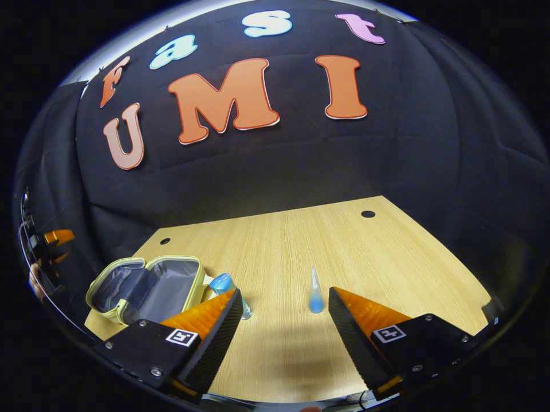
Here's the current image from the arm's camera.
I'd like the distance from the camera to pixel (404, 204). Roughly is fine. About 27 inches.
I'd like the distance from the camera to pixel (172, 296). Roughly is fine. About 14 inches.
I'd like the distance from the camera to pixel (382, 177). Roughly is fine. About 25 inches.
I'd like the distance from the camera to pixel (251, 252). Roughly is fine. About 20 inches.
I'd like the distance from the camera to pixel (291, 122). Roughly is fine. About 21 inches.
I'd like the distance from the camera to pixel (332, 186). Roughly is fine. About 26 inches.
